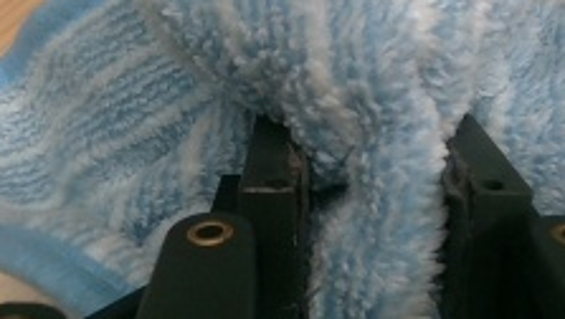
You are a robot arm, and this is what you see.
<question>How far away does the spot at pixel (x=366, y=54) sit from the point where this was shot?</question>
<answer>Maybe 8.6 cm.</answer>
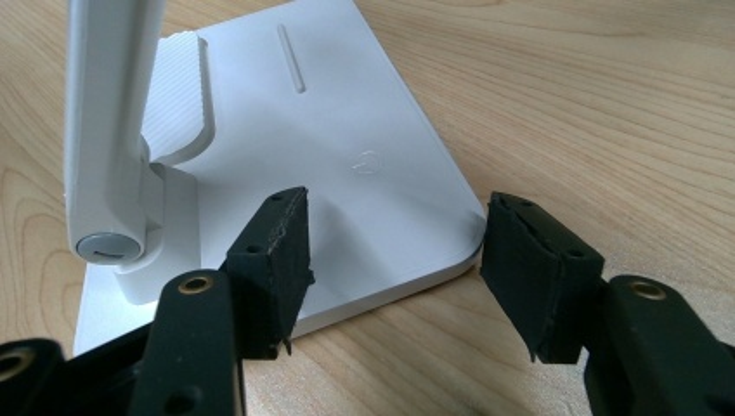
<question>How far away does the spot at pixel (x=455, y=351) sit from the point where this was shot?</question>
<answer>Maybe 10.1 cm.</answer>
